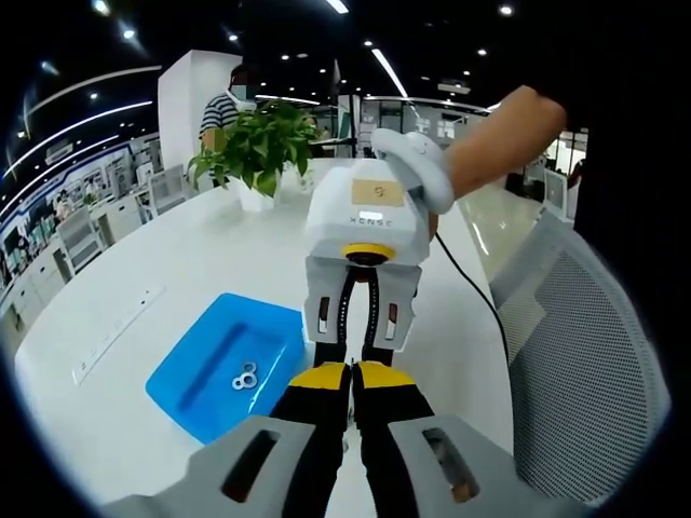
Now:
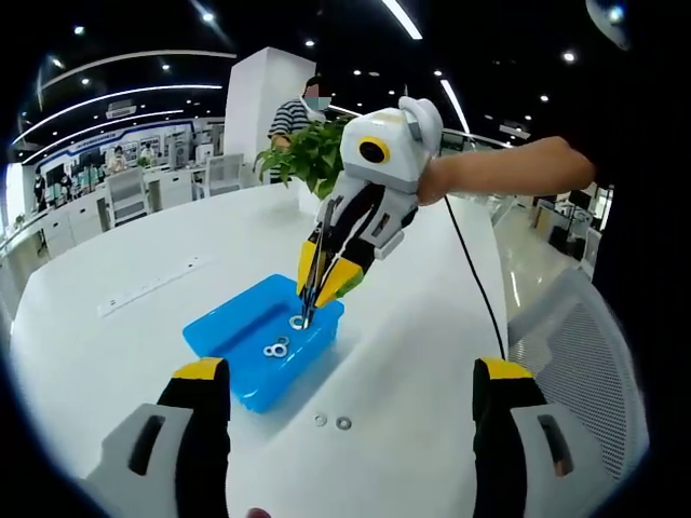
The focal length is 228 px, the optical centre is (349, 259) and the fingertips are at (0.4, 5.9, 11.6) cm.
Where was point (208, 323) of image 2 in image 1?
[169, 368]
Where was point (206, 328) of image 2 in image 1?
[168, 375]
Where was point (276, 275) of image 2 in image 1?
[226, 294]
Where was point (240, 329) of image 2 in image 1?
[203, 366]
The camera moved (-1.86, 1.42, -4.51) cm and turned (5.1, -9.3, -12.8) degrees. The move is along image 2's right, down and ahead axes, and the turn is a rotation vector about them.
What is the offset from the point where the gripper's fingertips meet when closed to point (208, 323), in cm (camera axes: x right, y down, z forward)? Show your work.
Same point in image 1: (169, 368)
Lens distortion: too large to triangulate
Depth ≈ 22.8 cm
Right of the camera ≈ -16.9 cm
Down from the camera ≈ 7.6 cm
Offset = (right, down, depth) - fingertips = (-16.9, 7.6, 22.8) - (0.4, 5.9, 11.6) = (-17.3, 1.7, 11.2) cm
If I closed now, would that point be between the fingertips? no
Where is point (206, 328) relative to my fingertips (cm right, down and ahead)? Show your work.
Same point in image 1: (168, 375)
Lens distortion: too large to triangulate
Depth ≈ 22.5 cm
Right of the camera ≈ -17.1 cm
Down from the camera ≈ 8.2 cm
Offset = (right, down, depth) - fingertips = (-17.1, 8.2, 22.5) - (0.4, 5.9, 11.6) = (-17.5, 2.3, 10.9) cm
If I closed now, would that point be between the fingertips? no
